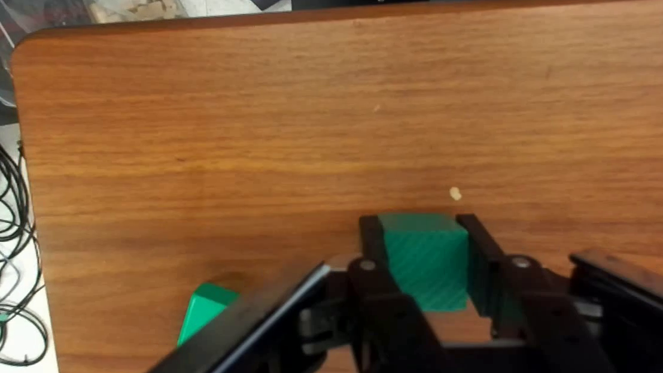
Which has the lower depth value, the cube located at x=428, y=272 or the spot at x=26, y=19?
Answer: The cube located at x=428, y=272
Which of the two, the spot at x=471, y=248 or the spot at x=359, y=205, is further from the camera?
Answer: The spot at x=359, y=205
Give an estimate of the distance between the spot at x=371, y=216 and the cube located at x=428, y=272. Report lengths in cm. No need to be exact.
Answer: 3 centimeters
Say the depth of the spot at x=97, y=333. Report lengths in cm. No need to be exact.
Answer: 21 centimeters
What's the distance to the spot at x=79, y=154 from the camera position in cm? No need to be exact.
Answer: 20 centimeters
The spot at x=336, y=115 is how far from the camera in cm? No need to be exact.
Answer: 19 centimeters
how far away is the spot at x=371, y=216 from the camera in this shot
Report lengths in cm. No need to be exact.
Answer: 18 centimeters
